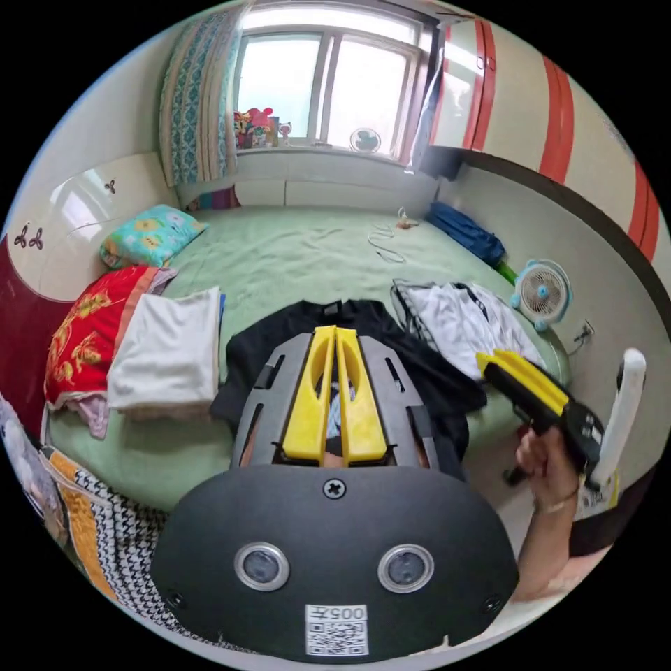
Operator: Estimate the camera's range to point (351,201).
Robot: From the lens, point (351,201) is about 154.8 centimeters away.
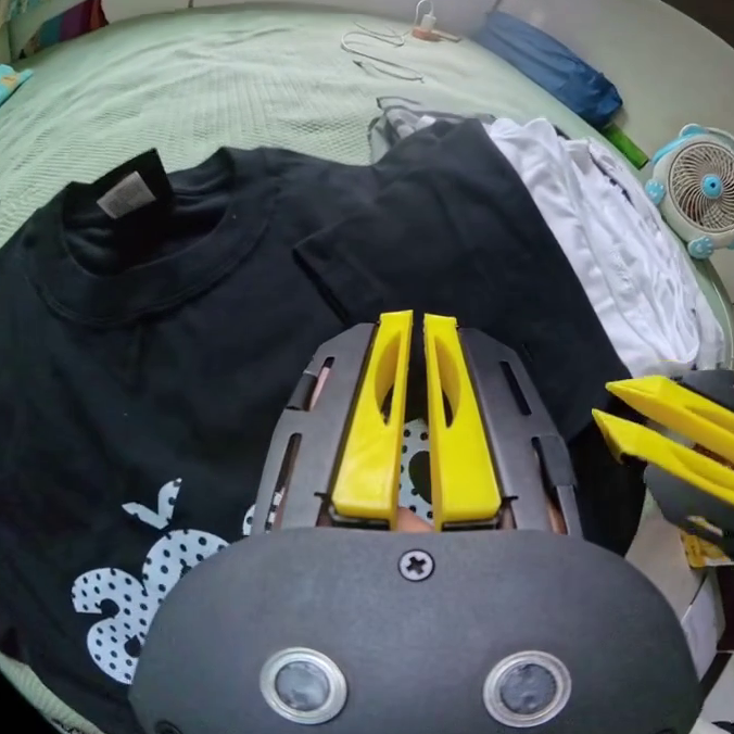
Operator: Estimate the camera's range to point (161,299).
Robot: From the lens, point (161,299) is about 19.5 centimeters away.
